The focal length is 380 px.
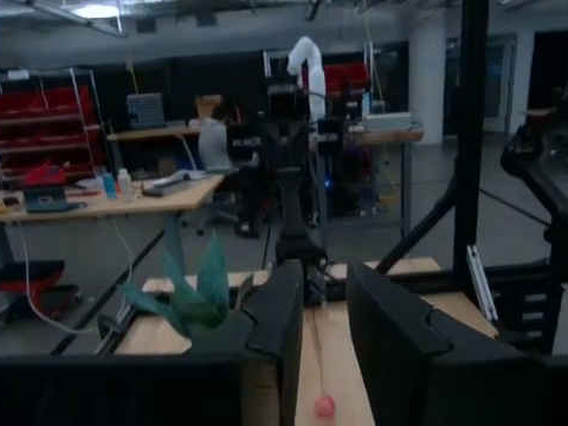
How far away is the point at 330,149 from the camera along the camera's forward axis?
634mm

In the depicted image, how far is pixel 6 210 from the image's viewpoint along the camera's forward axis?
7.174ft

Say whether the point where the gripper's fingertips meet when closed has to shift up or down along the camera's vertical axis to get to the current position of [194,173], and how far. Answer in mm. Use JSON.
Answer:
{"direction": "up", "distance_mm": 290}

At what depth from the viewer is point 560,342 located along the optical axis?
194.9cm

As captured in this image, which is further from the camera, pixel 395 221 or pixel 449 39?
pixel 449 39

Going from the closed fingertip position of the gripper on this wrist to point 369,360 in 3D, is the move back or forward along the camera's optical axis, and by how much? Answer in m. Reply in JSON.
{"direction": "back", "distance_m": 0.024}

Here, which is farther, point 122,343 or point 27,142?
point 27,142

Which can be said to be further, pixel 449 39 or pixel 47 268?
pixel 449 39

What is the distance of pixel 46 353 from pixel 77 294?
2.189 feet

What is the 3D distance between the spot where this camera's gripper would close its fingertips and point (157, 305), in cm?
47.6

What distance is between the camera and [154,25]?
4.870 m

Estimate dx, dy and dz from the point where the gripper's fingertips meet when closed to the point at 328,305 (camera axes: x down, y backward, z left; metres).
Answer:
(0.183, -0.726, -0.085)

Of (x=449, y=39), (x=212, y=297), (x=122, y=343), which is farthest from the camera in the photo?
(x=449, y=39)

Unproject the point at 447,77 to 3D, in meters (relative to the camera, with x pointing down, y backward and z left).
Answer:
(-1.791, -5.021, -2.166)

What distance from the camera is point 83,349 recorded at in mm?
2255

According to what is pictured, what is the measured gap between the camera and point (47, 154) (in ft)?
14.816

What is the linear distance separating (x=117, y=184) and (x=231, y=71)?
10.039 ft

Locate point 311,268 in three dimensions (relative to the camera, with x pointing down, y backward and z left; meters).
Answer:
(0.123, -0.853, -0.062)

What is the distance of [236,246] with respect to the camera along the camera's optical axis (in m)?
3.526

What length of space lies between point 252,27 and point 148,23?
131.5 cm

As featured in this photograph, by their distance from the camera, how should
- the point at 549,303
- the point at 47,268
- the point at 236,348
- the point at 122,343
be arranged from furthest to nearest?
the point at 47,268 > the point at 549,303 > the point at 122,343 > the point at 236,348

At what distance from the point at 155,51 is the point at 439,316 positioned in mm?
5558

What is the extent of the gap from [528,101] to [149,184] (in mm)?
5072

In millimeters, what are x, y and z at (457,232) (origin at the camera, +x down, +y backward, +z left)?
(42, -815, -372)

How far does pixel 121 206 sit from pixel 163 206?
269 millimetres

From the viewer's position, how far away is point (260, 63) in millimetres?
4901

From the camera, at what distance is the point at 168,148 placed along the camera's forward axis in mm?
4583
